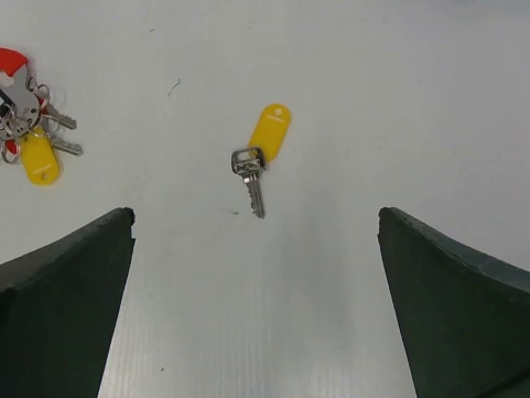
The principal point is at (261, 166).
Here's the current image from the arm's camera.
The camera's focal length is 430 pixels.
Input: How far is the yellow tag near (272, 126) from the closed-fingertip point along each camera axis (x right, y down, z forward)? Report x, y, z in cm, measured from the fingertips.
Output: (1.0, -4.6, 16.5)
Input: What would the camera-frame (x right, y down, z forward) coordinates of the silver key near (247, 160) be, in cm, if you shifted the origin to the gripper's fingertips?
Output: (-0.8, -2.1, 15.6)
